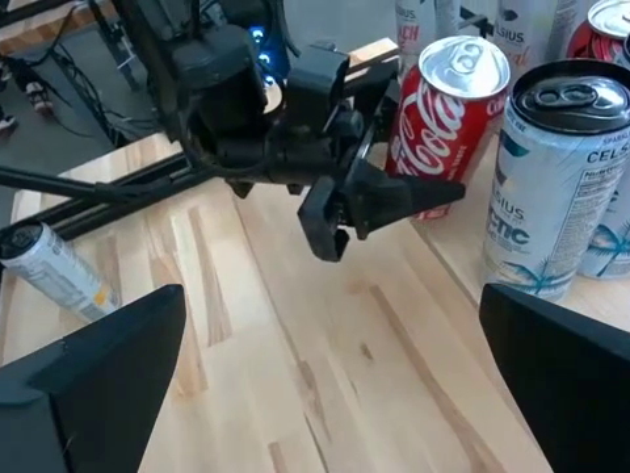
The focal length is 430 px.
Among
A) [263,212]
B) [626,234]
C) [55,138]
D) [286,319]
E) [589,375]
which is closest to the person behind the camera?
[589,375]

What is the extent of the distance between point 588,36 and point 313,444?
15.50 inches

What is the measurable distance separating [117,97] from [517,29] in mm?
2324

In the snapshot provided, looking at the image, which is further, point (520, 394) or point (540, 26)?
point (540, 26)

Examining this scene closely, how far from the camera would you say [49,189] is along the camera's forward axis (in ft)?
1.964

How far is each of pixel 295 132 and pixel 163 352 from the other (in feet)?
0.815

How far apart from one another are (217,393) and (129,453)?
405 millimetres

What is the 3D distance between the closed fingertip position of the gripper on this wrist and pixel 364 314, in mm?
379

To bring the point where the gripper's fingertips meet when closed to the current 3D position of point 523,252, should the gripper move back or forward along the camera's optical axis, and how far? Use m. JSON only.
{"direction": "forward", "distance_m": 0.133}

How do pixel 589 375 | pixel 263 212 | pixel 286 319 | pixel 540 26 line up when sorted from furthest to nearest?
1. pixel 263 212
2. pixel 286 319
3. pixel 540 26
4. pixel 589 375

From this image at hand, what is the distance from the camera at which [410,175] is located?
28.8cm

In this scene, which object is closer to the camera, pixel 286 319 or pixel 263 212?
pixel 286 319

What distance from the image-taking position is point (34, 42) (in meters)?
1.617

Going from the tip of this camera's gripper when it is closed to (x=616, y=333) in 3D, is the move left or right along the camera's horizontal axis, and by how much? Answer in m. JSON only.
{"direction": "right", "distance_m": 0.048}

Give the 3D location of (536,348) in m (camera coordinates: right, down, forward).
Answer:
(0.045, 0.023, 0.088)

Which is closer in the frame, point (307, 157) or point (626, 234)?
point (626, 234)

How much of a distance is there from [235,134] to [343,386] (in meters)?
0.268

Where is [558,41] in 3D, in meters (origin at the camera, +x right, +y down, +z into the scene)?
(0.181, -0.145, 0.319)

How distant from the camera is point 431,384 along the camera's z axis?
1.370ft

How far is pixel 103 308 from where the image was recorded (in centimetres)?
52.5

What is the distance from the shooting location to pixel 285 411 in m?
0.429

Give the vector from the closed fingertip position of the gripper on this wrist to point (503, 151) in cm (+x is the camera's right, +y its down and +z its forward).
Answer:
(8.4, -5.9, 10.0)

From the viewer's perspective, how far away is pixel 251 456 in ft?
1.345

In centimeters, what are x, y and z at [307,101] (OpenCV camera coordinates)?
(-0.5, -9.3, 29.4)

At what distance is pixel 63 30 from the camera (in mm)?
1630

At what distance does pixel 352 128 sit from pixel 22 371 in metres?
0.284

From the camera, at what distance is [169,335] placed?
3.77 inches
